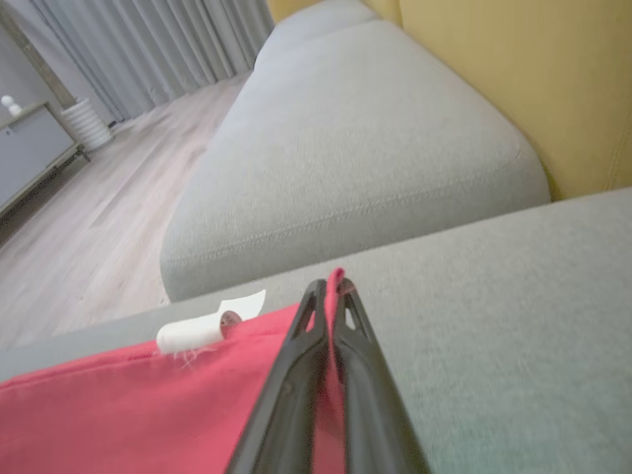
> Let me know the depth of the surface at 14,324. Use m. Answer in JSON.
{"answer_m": 1.16}
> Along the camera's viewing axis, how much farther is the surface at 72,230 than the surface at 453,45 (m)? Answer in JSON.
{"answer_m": 0.97}
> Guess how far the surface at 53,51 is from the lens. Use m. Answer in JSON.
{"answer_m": 2.95}
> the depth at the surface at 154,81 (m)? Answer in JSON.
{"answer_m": 3.33}
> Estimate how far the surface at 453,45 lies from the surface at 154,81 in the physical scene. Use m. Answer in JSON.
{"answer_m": 3.45}
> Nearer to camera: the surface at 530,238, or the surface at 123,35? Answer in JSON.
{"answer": "surface at 530,238"}
